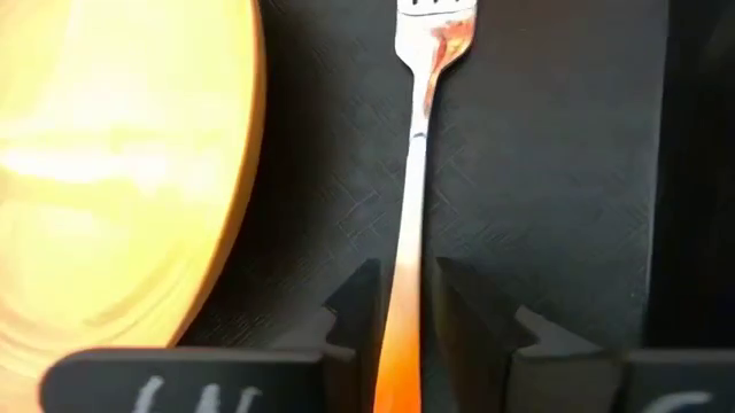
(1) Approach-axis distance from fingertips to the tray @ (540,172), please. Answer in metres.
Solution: 0.01 m
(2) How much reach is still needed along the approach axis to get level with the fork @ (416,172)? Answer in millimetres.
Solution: 15 mm
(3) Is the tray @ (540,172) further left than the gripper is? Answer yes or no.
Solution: no
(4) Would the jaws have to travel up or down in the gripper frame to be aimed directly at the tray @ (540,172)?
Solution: up
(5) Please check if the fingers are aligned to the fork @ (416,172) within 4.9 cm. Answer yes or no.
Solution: yes
